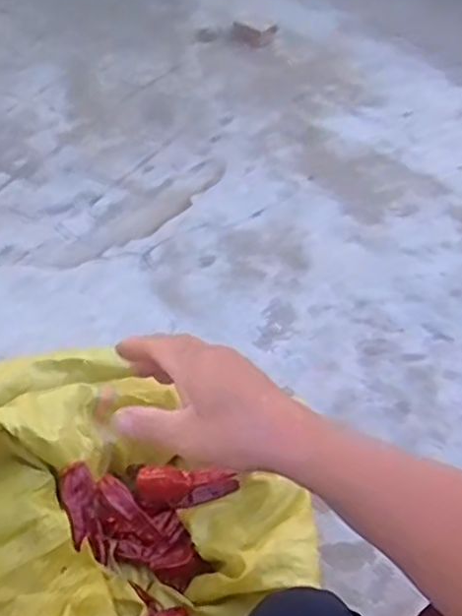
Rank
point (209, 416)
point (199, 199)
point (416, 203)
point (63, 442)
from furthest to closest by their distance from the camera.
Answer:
1. point (416, 203)
2. point (199, 199)
3. point (63, 442)
4. point (209, 416)

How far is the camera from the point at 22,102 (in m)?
1.913

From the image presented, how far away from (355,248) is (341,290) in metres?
0.187

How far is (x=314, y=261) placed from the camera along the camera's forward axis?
1.675 metres

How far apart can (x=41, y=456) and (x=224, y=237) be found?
2.797ft

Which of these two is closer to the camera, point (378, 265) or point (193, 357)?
point (193, 357)

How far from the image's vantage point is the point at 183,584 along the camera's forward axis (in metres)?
0.960

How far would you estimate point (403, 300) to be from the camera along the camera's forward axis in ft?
5.292

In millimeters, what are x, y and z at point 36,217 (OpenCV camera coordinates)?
(-469, -214, 1619)

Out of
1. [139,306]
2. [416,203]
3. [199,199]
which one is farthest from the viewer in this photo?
[416,203]

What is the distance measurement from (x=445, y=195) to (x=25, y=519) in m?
1.449

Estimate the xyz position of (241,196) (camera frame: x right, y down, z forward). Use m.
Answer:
(0.021, -0.269, 1.754)

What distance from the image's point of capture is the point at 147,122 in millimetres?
1938

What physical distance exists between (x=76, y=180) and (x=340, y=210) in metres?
0.679

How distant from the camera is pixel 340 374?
4.453ft

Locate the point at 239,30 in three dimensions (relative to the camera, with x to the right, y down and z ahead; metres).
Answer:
(0.014, -0.869, 2.344)

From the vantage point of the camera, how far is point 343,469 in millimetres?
398

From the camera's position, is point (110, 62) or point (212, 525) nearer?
point (212, 525)

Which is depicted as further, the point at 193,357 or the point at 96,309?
the point at 96,309

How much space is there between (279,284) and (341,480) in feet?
3.896

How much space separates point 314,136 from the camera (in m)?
2.014

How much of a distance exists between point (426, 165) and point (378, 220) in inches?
9.05

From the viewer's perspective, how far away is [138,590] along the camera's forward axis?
3.091 feet
